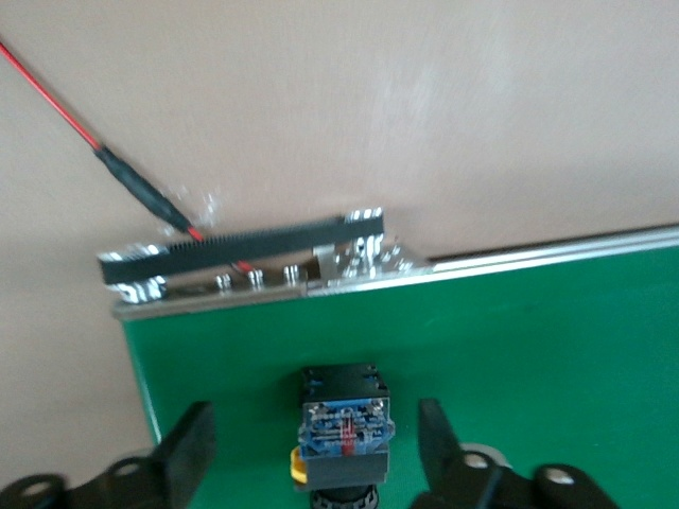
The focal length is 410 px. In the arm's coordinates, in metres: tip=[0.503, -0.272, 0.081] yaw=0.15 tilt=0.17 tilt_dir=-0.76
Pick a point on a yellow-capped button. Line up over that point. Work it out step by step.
Yellow-capped button: pixel (346, 428)
Spot straight below the gripper: (317, 414)
Error right in the image ≈ 0.011 m
Error up in the image ≈ -0.002 m
Image right, in the arm's axes = (cos(yaw), sin(yaw)) = (cos(0.15), sin(0.15)) = (0.989, 0.149)
Image up, in the arm's axes = (-sin(yaw), cos(yaw)) = (-0.149, 0.989)
Move = error right × image right + error up × image up = 0.011 × (0.989, 0.149) + (-0.002) × (-0.149, 0.989) = (0.011, 0.000) m
Goal = tip + move = (0.503, -0.272) + (0.011, 0.000) = (0.514, -0.272) m
Length of the move = √(0.011² + 0.000²) = 0.011 m
Lined up before moving (within 0.02 m)? 0.011 < 0.02, so yes
